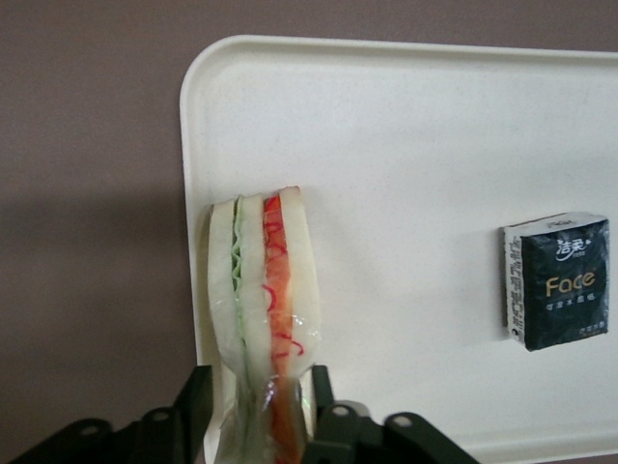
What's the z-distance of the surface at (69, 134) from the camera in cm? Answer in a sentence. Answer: The surface at (69, 134) sits about 19.1 cm away.
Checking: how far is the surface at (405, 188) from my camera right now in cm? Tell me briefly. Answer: Roughly 22.1 cm.
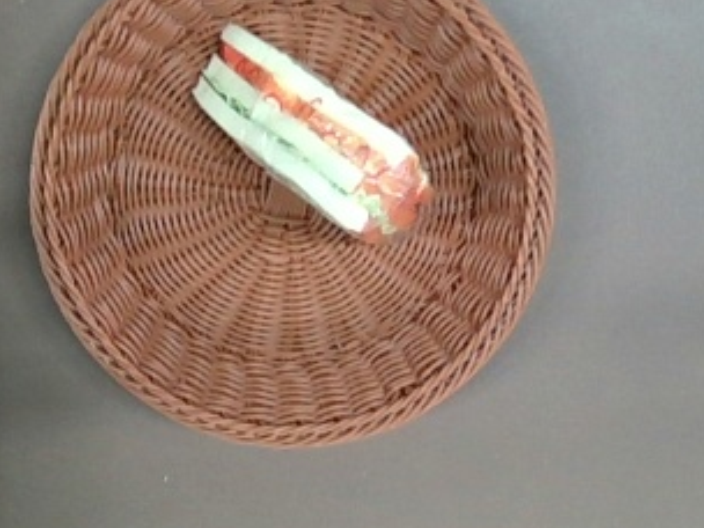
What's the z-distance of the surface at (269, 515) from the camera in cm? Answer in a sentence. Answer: The surface at (269, 515) sits about 60.6 cm away.
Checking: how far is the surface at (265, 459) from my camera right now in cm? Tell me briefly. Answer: Roughly 59.6 cm.
